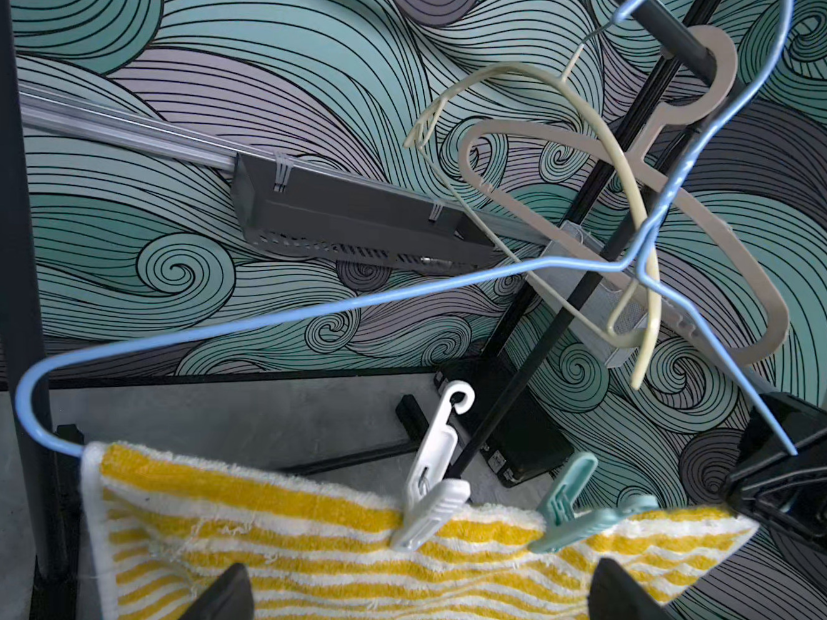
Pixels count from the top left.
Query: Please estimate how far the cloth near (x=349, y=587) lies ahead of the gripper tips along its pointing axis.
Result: 52 mm
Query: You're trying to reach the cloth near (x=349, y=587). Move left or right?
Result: left
